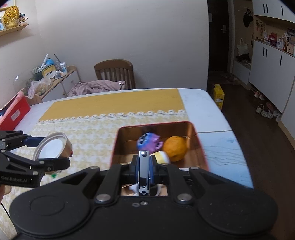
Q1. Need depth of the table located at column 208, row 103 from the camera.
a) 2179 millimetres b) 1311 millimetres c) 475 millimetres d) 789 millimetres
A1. c

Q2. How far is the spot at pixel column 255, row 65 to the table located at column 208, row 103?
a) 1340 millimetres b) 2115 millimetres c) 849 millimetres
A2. b

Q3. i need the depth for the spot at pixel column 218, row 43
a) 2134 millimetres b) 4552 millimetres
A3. a

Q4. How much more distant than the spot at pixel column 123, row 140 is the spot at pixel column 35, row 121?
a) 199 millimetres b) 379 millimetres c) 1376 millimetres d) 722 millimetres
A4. a

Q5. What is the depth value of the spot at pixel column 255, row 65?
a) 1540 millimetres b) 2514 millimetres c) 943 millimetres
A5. a

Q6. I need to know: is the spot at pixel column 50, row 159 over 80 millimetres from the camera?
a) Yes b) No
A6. a

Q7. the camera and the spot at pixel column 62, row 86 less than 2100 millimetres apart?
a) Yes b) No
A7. a

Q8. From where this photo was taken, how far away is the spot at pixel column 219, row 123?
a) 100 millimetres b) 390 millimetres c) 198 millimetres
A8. b

